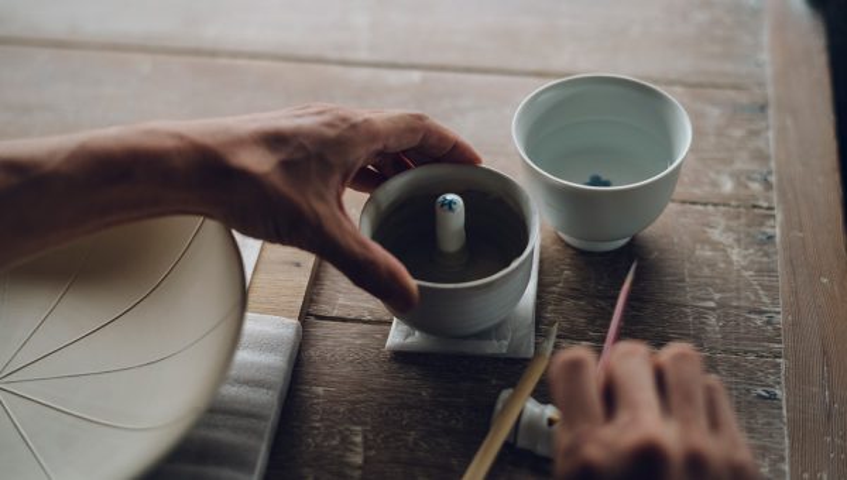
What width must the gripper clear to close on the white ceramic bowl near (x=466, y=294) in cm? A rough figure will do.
8
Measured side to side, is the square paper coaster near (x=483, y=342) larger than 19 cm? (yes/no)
no
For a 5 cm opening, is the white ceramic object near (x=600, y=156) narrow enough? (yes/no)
no
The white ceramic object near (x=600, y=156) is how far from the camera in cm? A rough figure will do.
72
